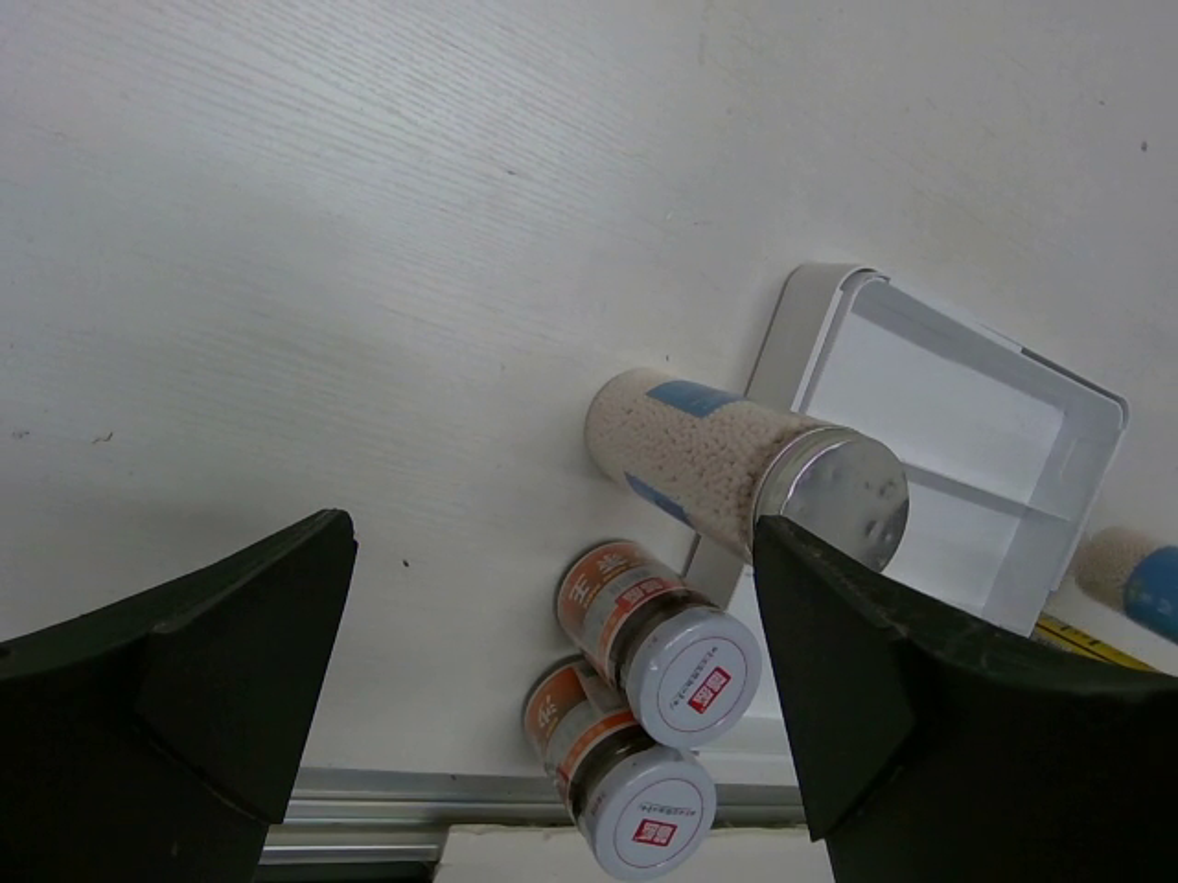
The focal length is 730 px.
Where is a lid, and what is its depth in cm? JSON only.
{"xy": [692, 676], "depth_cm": 30.1}
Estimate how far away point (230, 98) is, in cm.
26.7
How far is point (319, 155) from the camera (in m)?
0.283
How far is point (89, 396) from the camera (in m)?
0.272
